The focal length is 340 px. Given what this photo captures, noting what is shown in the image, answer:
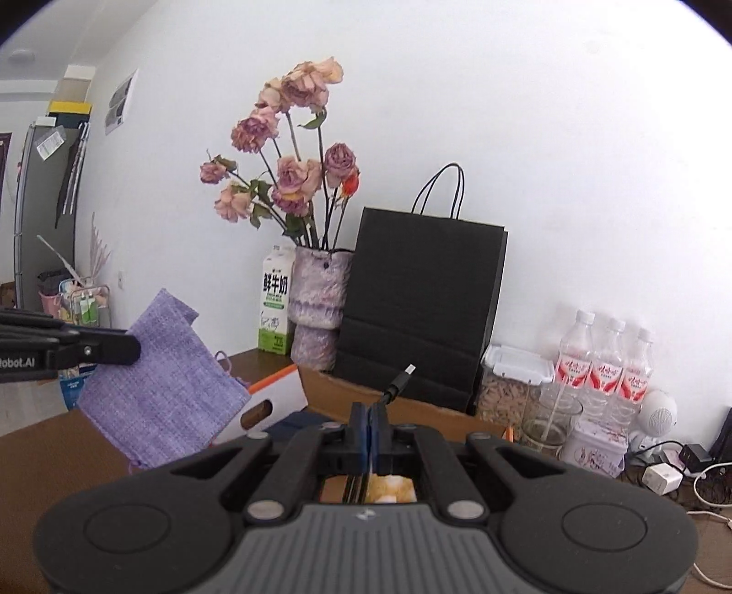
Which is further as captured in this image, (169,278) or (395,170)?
(169,278)

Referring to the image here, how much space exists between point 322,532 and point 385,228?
1.802ft

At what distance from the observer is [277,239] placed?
0.808 meters

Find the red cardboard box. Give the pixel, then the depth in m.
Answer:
(279, 389), 0.473 m

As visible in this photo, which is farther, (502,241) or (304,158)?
(304,158)

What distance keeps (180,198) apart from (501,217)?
1027 mm

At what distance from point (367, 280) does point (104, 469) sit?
50.1 centimetres

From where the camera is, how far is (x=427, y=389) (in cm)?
55.9

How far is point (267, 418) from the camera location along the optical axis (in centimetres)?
44.4

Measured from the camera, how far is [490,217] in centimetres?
56.5

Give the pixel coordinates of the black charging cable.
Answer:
[397, 384]

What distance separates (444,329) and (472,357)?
6.4 cm

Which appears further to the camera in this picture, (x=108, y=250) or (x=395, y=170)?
(x=108, y=250)

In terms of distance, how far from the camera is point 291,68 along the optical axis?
700mm

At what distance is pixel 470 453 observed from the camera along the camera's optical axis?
86 millimetres

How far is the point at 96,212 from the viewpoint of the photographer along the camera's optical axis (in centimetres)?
146.5

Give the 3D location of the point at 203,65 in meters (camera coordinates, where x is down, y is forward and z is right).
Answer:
(-0.992, 0.865, -0.613)

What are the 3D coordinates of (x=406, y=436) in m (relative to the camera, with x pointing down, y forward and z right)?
(0.032, 0.101, 0.012)

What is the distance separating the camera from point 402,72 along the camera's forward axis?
1.880ft

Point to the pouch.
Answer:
[160,389]

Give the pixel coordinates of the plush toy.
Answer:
[389, 489]
